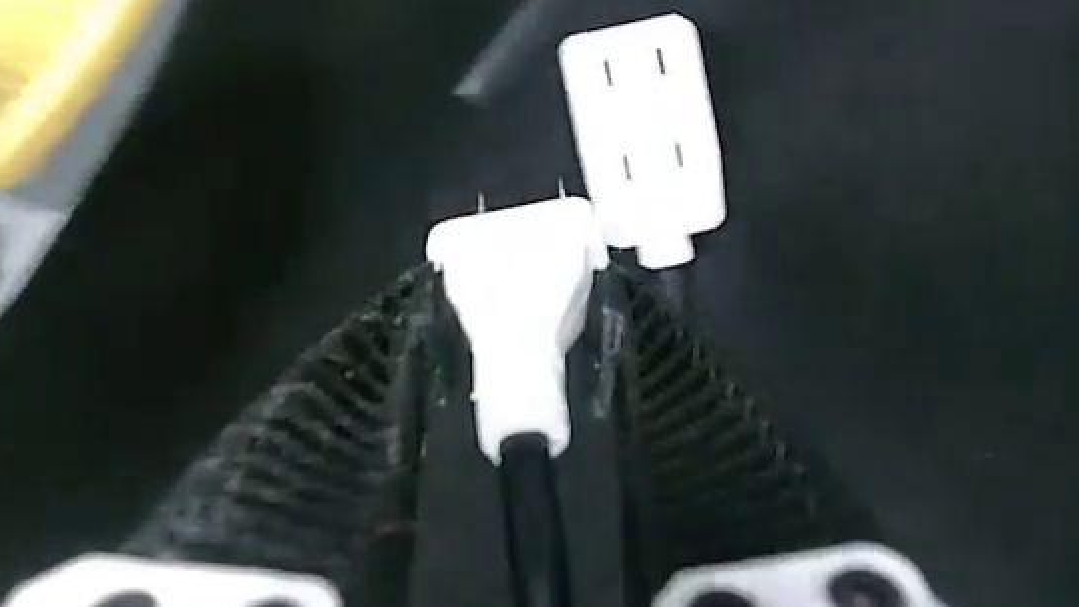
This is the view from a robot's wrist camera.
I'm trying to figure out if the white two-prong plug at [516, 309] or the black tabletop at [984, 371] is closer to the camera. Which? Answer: The white two-prong plug.
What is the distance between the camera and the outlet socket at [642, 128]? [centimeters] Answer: 20.4 centimeters.
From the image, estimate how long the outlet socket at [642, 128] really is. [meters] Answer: 0.057 meters.
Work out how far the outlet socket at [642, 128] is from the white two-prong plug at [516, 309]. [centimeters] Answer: 8.7 centimeters.
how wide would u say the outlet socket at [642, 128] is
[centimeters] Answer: 3.2 centimeters.
